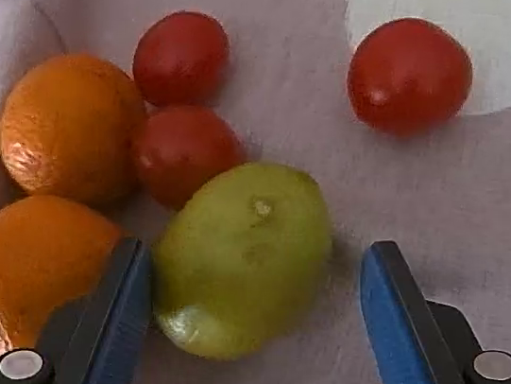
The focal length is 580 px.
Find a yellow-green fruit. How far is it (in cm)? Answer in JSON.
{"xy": [242, 257], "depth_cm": 10.3}
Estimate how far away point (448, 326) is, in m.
0.089
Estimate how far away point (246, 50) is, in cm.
17.3
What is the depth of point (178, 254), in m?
0.108
